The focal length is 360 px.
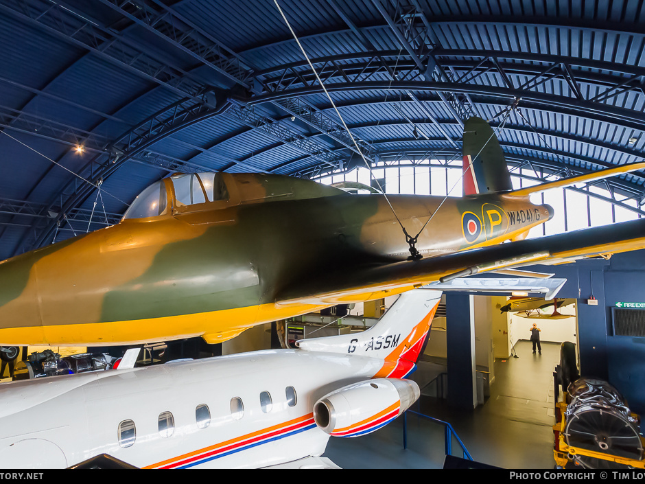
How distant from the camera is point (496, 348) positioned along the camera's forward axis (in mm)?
21900

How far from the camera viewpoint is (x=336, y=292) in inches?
103

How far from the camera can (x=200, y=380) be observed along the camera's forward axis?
6.07 metres

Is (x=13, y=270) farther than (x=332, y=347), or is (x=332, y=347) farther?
(x=332, y=347)

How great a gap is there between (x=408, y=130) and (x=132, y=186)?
1642 centimetres

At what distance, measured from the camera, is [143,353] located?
749 inches

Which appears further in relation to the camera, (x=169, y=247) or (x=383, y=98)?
(x=383, y=98)

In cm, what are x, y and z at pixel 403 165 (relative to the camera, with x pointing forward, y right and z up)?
(2312, 511, 488)

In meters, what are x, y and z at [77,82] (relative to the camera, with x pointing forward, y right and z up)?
(13.77, -9.52, 6.18)

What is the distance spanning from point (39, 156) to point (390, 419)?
20.1 m

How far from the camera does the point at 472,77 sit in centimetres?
1132

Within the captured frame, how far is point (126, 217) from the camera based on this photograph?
2732mm

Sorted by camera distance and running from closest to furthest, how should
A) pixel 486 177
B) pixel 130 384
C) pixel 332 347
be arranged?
pixel 130 384 < pixel 486 177 < pixel 332 347

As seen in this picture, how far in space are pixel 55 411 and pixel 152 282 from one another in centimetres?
390

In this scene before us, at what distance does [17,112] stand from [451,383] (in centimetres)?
1942

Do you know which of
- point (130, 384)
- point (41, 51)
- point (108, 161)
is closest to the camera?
point (130, 384)

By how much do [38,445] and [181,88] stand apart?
44.8 feet

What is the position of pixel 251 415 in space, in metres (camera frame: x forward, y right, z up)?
(6.21, -1.23, -3.00)

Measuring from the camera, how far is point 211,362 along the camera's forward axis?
6.75 m

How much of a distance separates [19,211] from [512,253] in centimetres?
2501

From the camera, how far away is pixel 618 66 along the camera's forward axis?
9356 mm

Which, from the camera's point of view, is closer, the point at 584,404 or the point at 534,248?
the point at 534,248

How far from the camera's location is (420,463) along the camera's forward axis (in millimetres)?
8849
